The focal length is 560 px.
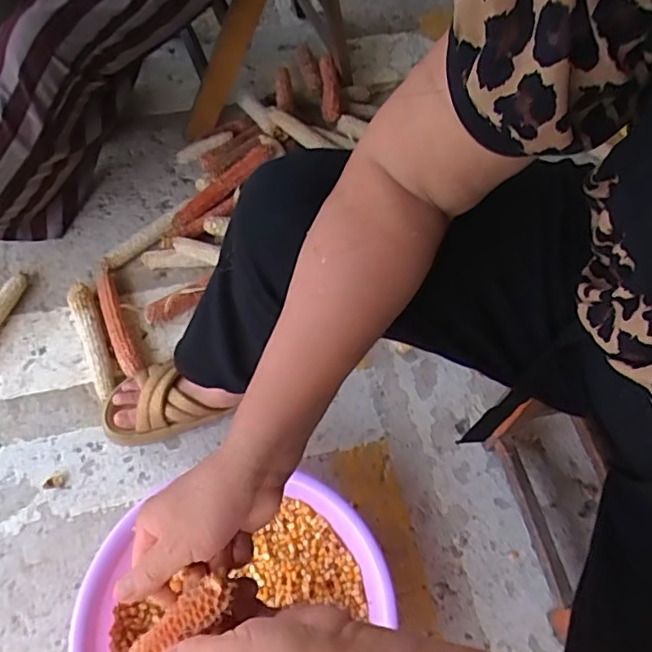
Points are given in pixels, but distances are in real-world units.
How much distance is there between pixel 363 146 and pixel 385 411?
53.0cm

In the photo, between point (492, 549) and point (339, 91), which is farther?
point (339, 91)

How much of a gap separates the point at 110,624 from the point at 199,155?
2.444ft

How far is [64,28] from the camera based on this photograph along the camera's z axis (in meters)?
0.70

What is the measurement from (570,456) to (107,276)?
2.490ft

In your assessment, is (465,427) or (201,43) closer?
(465,427)

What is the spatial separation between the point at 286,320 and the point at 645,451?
9.80 inches

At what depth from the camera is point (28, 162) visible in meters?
0.79

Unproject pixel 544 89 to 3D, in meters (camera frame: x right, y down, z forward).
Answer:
(0.096, -0.103, 0.244)

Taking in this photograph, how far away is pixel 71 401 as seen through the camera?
0.81m

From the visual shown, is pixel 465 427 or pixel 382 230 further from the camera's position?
pixel 465 427

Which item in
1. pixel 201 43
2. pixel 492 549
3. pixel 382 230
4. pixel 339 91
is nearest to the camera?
pixel 382 230

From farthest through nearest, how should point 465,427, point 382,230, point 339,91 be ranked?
point 339,91 > point 465,427 > point 382,230

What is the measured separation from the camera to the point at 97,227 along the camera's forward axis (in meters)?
0.95

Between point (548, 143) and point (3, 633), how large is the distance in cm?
78.6

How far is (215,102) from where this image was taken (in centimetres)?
97.6

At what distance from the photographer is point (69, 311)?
2.857ft

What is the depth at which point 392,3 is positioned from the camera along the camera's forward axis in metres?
1.22

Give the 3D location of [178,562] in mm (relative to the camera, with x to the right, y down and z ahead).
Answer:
(-90, 145, 341)

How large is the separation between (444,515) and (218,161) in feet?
2.21

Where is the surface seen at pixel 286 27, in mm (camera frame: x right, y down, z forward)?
(-85, -644, 1203)

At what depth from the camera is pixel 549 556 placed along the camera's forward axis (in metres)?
0.68

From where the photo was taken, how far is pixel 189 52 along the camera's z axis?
1148 millimetres
